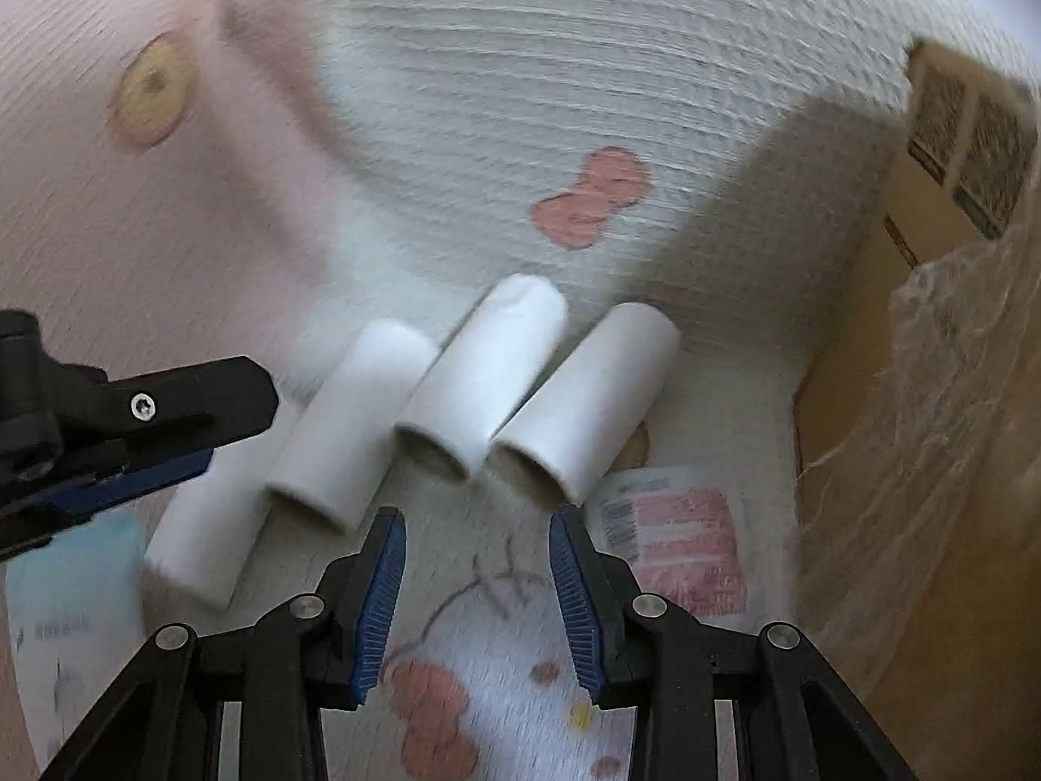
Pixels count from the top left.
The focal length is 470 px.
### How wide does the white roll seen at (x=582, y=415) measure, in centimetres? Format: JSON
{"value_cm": 3.6}

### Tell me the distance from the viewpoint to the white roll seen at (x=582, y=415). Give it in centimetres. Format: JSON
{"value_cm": 15.8}

